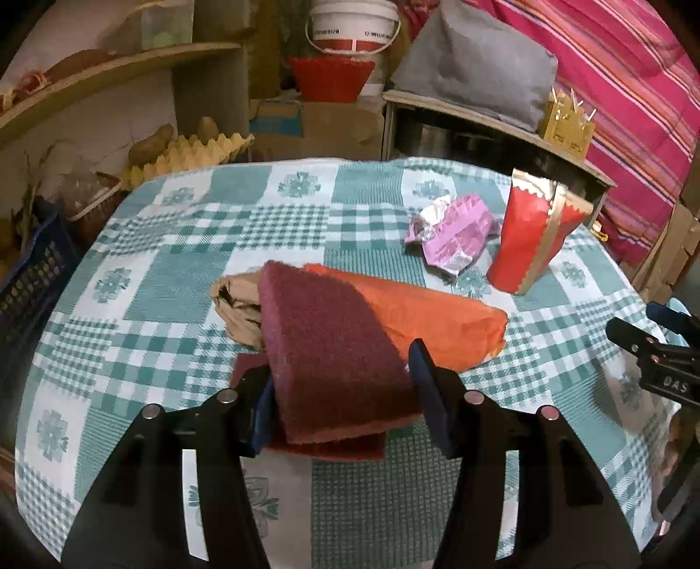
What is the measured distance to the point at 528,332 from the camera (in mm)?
175

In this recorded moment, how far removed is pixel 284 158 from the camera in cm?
64.6

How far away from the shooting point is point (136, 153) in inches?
16.99

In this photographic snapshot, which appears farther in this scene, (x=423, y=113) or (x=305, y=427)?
(x=423, y=113)

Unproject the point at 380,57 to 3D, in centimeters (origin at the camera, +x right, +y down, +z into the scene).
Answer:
(10.0, -72.0, 65.6)

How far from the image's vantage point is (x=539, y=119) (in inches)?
21.48

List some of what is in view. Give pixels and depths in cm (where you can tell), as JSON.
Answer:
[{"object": "dark crate", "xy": [31, 272]}, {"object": "orange wrapper", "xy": [432, 315], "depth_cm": 17.7}, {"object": "green checked tablecloth", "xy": [174, 280], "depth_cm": 18.8}, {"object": "crumpled pink foil wrapper", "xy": [450, 236], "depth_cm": 21.4}]

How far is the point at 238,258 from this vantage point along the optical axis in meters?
0.211

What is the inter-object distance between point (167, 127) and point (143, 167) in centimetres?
15.2

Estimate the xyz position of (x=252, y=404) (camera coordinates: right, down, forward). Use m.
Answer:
(-0.030, 0.039, 0.073)

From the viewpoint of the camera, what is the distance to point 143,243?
0.216 meters

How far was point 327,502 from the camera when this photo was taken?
9.7 centimetres

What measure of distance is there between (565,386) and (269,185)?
35.3 centimetres

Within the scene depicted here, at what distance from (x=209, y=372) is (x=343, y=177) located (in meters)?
0.255

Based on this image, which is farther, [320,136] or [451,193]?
[320,136]

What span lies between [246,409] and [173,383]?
100 millimetres

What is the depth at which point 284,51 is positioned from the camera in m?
0.646
